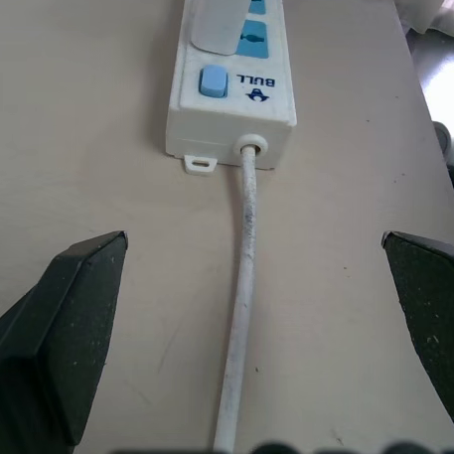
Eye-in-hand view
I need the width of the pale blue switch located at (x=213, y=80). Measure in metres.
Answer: The breadth of the pale blue switch located at (x=213, y=80) is about 0.01 metres.
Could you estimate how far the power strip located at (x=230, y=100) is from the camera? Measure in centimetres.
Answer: From the viewpoint of this photo, the power strip located at (x=230, y=100) is 17 centimetres away.
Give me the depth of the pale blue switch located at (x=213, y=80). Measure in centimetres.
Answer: Measured from the camera, the pale blue switch located at (x=213, y=80) is 17 centimetres away.
